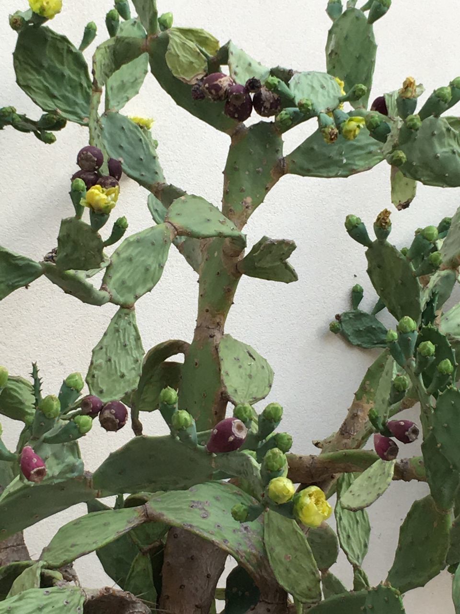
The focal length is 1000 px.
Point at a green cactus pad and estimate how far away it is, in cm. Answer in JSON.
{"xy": [148, 456], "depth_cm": 156.5}
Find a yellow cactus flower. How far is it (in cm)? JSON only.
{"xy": [311, 506], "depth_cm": 137.7}
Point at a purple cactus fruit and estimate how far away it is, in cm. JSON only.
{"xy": [227, 436], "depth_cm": 146.2}
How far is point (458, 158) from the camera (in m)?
1.85
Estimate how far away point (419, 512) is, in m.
1.69
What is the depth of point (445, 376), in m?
1.61
